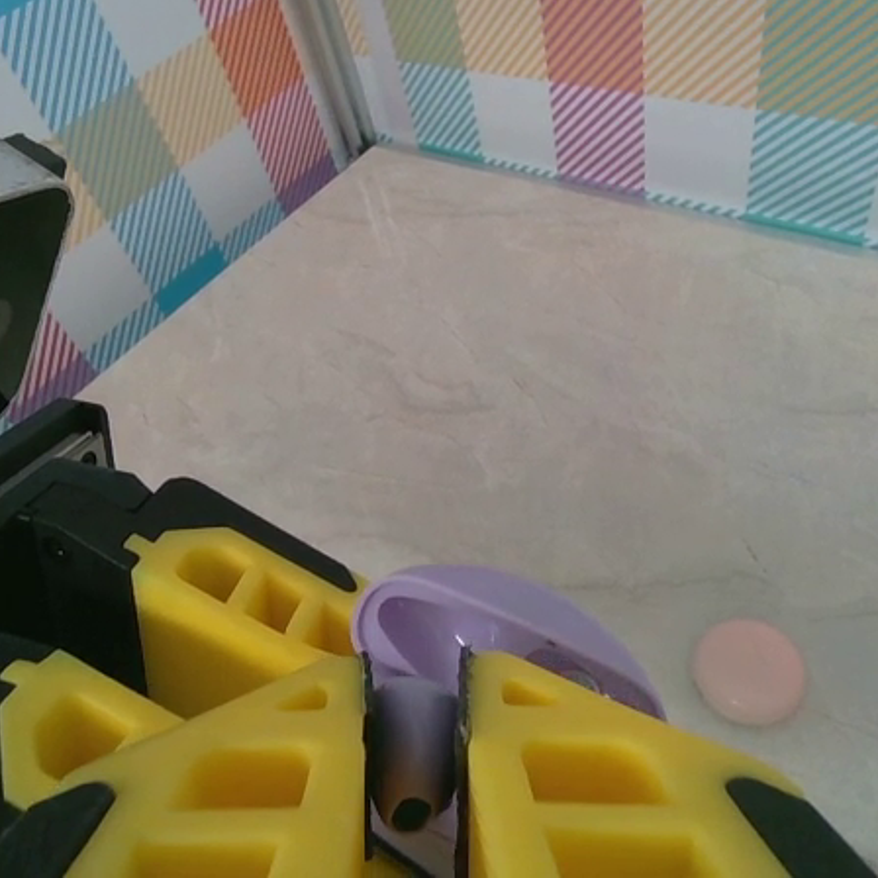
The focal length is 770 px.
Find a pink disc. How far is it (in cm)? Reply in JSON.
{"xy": [747, 671], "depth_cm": 35.8}
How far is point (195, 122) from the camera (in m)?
0.717
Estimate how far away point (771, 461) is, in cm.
44.9
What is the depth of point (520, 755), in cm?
6.7
